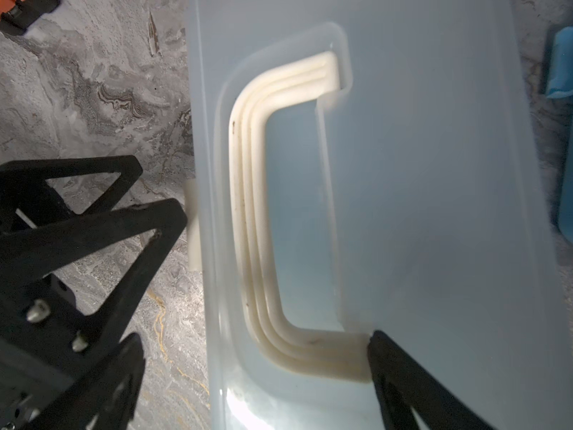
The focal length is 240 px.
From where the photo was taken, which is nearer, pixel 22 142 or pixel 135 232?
pixel 135 232

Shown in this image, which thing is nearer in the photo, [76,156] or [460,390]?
[460,390]

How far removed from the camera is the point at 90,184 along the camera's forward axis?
259 millimetres

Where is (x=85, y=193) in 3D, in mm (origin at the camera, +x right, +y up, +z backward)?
(-238, 24, -259)

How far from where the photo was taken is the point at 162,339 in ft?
0.786

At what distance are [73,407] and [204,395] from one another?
0.218m

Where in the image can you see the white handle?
(248, 223)

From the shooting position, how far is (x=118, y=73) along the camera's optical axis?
0.268m

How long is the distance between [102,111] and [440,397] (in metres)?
0.366

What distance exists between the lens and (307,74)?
114mm

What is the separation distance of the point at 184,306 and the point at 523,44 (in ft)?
1.197

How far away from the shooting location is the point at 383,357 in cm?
9.3

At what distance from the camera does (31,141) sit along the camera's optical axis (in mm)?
275

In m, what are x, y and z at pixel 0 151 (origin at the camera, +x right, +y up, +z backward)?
(-0.389, 0.081, -0.281)

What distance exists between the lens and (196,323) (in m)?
0.235

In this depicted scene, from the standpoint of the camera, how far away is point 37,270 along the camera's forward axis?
8.7 centimetres

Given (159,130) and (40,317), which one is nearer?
(40,317)

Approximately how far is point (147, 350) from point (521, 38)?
432mm
